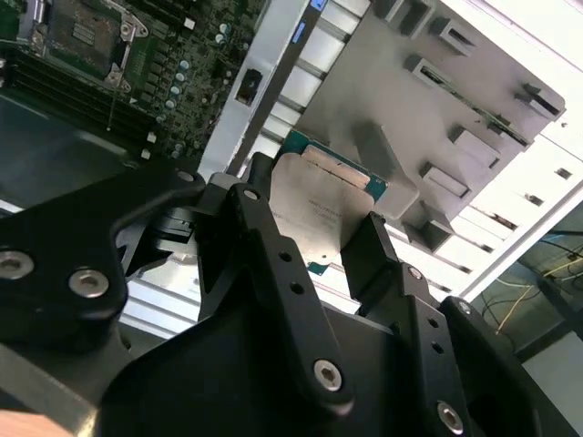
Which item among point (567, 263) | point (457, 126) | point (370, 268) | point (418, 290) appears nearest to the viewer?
point (418, 290)

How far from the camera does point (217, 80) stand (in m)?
0.344

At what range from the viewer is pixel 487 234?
0.443 metres

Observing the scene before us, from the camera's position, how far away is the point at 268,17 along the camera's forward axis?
0.594ft

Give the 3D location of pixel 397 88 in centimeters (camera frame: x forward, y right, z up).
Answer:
(35.3, 10.5, 12.5)

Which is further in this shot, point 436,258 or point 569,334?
point 569,334

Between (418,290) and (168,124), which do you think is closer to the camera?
(418,290)

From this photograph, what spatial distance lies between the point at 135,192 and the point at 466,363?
0.103 meters

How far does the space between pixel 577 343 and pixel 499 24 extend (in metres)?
1.786

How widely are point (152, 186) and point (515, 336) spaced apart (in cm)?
201.3

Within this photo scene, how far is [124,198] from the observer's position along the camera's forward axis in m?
0.087

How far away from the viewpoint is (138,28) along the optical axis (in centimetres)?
32.1

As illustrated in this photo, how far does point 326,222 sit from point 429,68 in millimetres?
241

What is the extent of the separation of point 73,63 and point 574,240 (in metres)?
1.675

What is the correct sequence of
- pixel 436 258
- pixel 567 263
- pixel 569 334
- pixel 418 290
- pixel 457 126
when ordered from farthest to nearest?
pixel 569 334, pixel 567 263, pixel 436 258, pixel 457 126, pixel 418 290

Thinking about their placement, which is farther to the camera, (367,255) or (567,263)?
(567,263)

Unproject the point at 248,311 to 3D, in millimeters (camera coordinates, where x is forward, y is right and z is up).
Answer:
(80, -9, -21)

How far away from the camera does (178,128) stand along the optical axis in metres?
0.371

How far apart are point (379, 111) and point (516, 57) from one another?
134mm

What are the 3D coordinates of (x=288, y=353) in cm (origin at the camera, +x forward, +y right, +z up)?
(6.5, 0.0, -2.5)

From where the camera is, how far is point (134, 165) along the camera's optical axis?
0.372 metres

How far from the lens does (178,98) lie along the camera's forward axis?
354mm

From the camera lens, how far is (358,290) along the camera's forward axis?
0.137 meters
